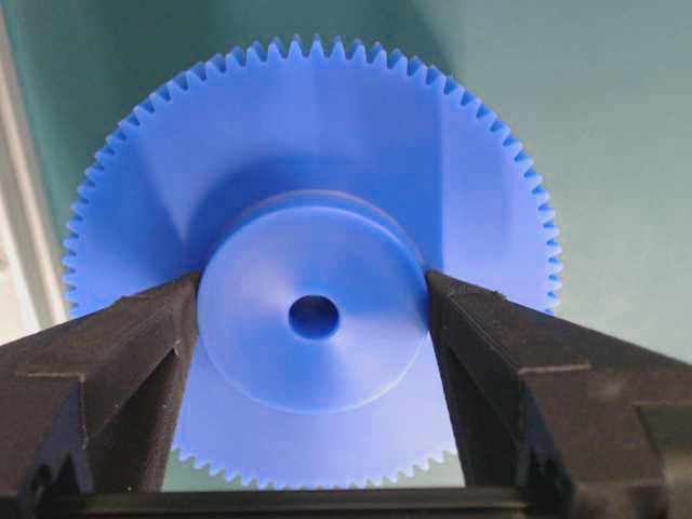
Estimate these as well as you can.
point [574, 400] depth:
9 centimeters
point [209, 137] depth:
16 centimeters
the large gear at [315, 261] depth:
16 centimeters
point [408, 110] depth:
16 centimeters
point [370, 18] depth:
21 centimeters
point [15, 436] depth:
9 centimeters
